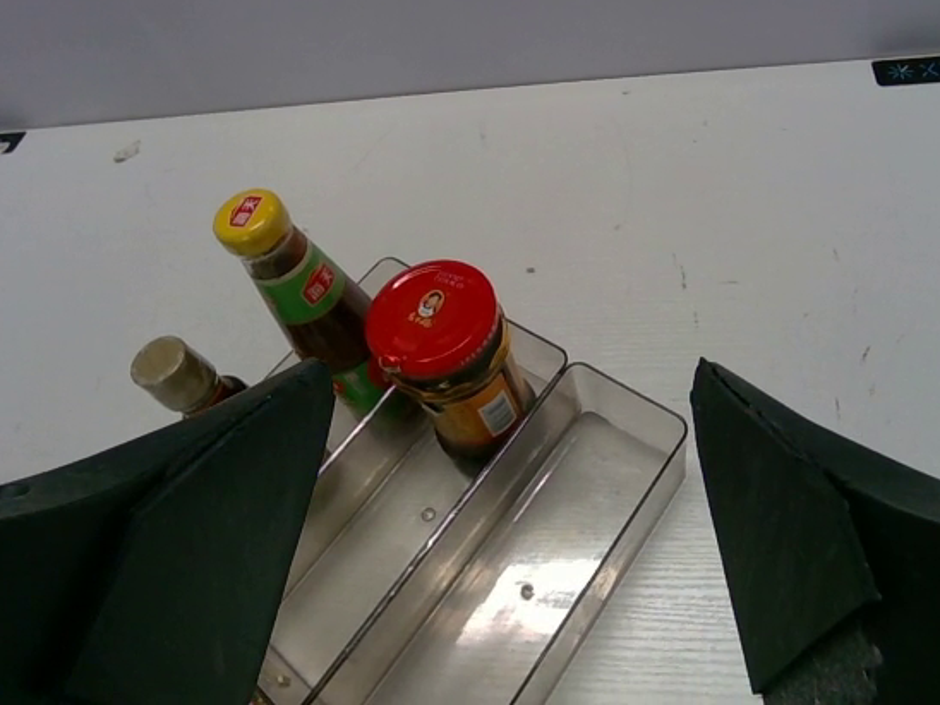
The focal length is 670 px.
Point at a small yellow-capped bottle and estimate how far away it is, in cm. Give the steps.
Location: (175, 374)
Endpoints: (165, 408), (201, 355)
Size in pixels = sqrt((201 - 165)^2 + (408 - 355)^2) = 64 px
Physical size: about 2.9 cm
Distance from the camera = focal length * physical size / size in pixels = 670 * 2.9 / 64 = 30.4 cm
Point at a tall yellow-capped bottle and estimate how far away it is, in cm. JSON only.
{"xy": [299, 294], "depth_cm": 33.1}
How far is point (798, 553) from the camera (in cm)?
9.2
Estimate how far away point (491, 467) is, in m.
0.355
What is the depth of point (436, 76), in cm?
63.5
